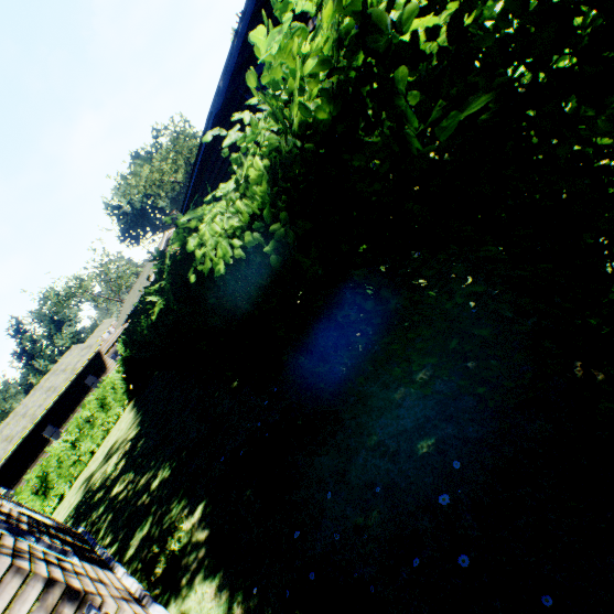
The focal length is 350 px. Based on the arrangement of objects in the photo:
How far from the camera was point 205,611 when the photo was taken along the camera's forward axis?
14.5 feet

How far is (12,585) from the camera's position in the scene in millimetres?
3904

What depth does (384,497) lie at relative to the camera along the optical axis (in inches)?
136

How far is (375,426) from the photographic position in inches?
164

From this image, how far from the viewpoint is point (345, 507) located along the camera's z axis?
374 centimetres

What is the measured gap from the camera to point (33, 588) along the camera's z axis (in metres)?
4.00

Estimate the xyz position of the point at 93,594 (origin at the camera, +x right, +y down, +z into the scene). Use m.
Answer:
(-2.68, 3.60, 4.35)

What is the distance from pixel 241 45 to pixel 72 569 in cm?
1136

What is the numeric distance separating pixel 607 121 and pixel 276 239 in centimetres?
141

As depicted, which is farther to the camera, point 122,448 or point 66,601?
point 122,448

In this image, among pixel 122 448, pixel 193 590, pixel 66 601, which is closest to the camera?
pixel 66 601

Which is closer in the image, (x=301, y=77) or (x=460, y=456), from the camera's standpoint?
(x=301, y=77)

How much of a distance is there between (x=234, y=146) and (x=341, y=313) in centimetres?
1012

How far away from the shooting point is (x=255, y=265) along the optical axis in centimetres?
318

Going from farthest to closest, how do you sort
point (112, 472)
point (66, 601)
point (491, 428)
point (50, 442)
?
point (50, 442)
point (112, 472)
point (66, 601)
point (491, 428)

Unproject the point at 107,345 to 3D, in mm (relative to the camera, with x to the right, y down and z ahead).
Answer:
(-19512, 3776, 33531)

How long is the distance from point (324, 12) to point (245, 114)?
1188mm

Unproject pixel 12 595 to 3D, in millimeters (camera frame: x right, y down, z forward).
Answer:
(-3327, 3262, 3878)

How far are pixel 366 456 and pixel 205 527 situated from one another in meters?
3.44

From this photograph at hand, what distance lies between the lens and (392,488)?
3.44 metres

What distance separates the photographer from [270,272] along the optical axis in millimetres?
3173

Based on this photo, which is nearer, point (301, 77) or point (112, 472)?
point (301, 77)

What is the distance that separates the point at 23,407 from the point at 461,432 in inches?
1555
